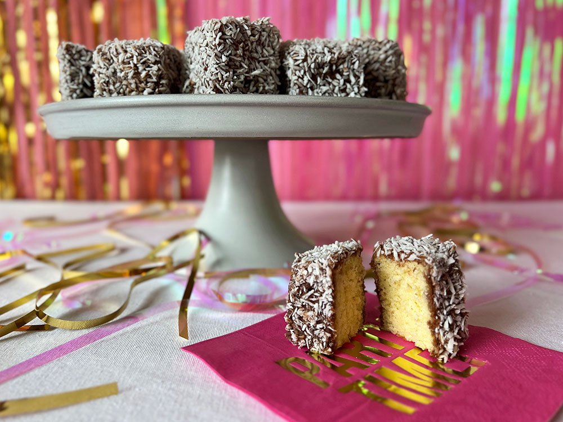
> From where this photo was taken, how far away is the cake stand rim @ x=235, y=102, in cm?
Roughly 41.3 centimetres
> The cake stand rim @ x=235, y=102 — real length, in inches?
Roughly 10.4 inches
